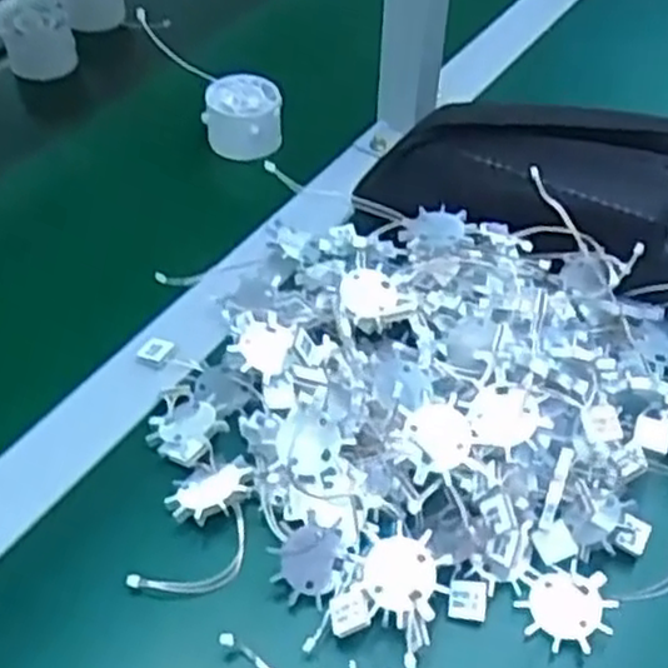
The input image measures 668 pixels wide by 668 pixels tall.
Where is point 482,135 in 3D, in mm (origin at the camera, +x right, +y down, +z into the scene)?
(84, -113, 497)

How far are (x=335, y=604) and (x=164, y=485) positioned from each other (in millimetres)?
101

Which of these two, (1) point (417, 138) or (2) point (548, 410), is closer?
(2) point (548, 410)

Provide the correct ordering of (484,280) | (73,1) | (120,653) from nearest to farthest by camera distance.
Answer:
(120,653) → (484,280) → (73,1)

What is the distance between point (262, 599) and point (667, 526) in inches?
7.43

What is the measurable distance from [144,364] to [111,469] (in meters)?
0.066

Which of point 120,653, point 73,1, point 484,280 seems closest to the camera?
point 120,653

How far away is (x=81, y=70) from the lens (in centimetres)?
67.0

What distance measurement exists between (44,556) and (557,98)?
1.874 feet

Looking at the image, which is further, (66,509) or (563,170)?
(563,170)

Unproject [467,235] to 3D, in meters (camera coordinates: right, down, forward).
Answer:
(0.072, -0.053, 0.471)

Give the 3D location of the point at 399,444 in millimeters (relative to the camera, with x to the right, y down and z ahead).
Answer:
(29, 49, 381)

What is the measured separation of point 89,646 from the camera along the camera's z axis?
364 millimetres

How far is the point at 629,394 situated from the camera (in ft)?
1.349

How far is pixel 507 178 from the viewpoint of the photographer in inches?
19.31

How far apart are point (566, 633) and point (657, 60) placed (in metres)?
0.560

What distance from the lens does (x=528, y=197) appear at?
1.586 ft

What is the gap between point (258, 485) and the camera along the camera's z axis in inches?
15.72

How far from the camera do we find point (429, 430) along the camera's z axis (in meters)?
0.380

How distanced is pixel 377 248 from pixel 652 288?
15.1 centimetres

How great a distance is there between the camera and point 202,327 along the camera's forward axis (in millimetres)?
469

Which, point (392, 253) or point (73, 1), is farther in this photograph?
point (73, 1)

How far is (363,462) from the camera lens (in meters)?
0.382
